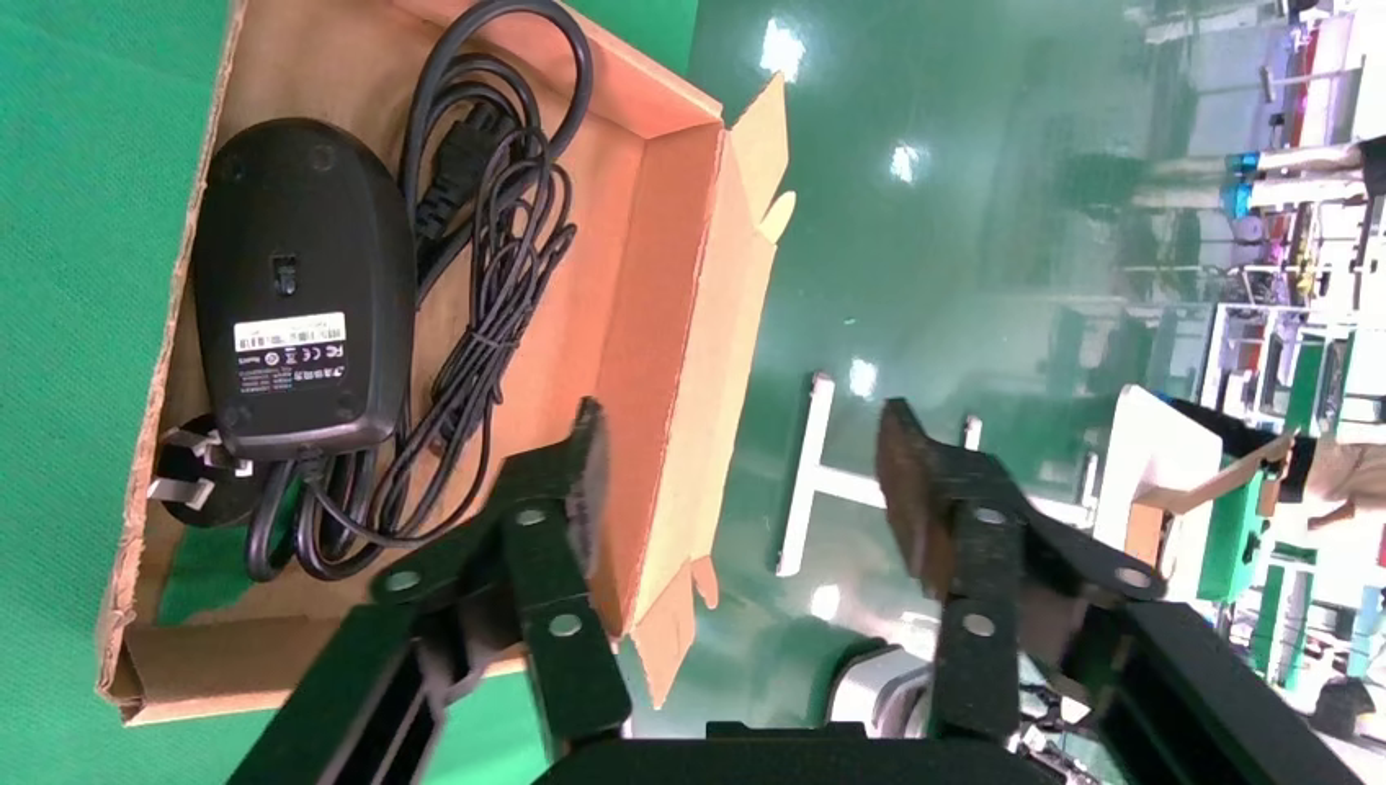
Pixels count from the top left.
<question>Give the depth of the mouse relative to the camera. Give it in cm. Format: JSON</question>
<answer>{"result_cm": 19.9}</answer>
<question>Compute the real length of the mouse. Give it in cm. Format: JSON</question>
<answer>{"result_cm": 9.7}</answer>
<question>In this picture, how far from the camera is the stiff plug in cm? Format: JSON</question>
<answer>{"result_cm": 21.0}</answer>
